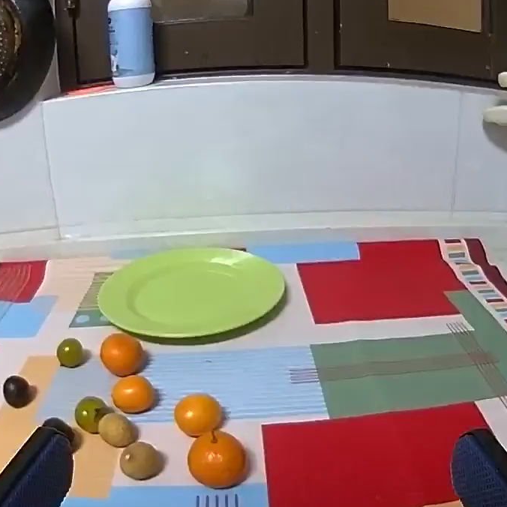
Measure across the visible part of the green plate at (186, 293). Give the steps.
True span ≈ 21.7 cm
Opposite edges: (98, 293), (283, 293)
Span in the image = 283 - 98 = 185 px
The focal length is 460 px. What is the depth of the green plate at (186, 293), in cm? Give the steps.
Distance = focal length * true span / span in the image = 460 * 21.7 / 185 = 54.0 cm
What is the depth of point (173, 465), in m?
0.316
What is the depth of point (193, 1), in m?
0.559
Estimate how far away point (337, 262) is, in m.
0.614
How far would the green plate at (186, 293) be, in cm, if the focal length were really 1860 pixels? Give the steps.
Distance = focal length * true span / span in the image = 1860 * 21.7 / 185 = 218.2 cm
